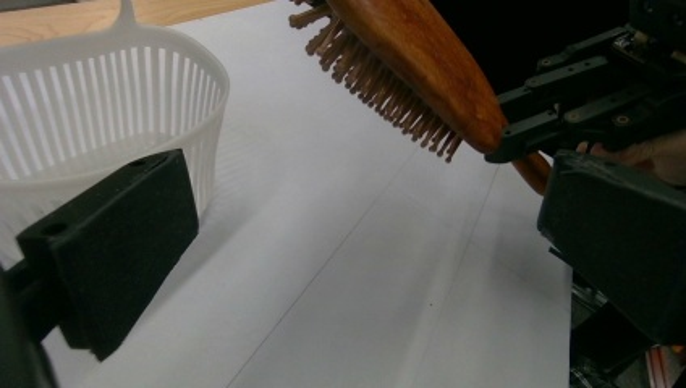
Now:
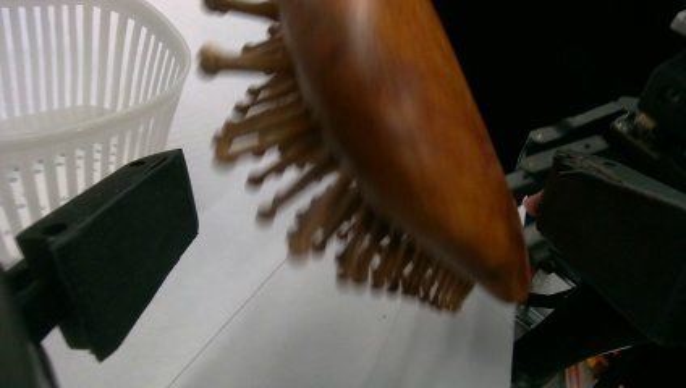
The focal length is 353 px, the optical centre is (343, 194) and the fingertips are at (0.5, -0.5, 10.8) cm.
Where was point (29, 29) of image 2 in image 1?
[97, 72]
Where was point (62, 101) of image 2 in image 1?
[126, 130]
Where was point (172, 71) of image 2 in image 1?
[214, 95]
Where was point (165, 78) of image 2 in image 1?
[209, 101]
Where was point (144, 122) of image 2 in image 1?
[195, 143]
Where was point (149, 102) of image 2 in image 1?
[197, 125]
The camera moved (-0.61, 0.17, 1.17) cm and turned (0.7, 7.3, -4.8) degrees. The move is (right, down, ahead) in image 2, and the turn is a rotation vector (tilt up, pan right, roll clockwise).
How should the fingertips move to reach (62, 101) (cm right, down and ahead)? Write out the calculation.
Match in image 1: (126, 130)
Lens distortion: small
Without the rotation = (126, 130) rotated by (-0.7, -7.3, 4.8) degrees = (66, 107)
Shift in y = 107 − 101 = 6 px, too small to triangulate
Depth ≈ 22.0 cm
Right of the camera ≈ -17.8 cm
Down from the camera ≈ -5.9 cm
From the fingertips = (right, down, depth) − fingertips = (-17.8, -5.9, 22.0) − (0.5, -0.5, 10.8) = (-18.3, -5.4, 11.2) cm
Is that point where the fingertips would close? no
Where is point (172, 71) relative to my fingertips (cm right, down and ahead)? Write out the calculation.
Match in image 1: (214, 95)
Lens distortion: small
Without the rotation = (214, 95) rotated by (-0.7, -7.3, 4.8) degrees = (170, 81)
Shift in y = 81 − 71 = 10 px
Pixels from centre = 81 − 194 = -113 px
Depth = (focal length × move down − pixels from centre × move ahead) ÷ shift = (353 × 0.17 − (-113) × 1.17) ÷ 10 = (60.01 − (-132.21)) ÷ 10 = 192.22 ÷ 10 = 19.2 cm
Right of the camera = (x − centre x) × depth ÷ focal length = (172 − 343) × 19.2 ÷ 353 = -9.3 cm
Down from the camera = (y − centre y) × depth ÷ focal length = (71 − 194) × 19.2 ÷ 353 = -6.7 cm
From the fingertips = (right, down, depth) − fingertips = (-9.3, -6.7, 19.2) − (0.5, -0.5, 10.8) = (-9.8, -6.2, 8.4) cm
Is that point where the fingertips would close? no
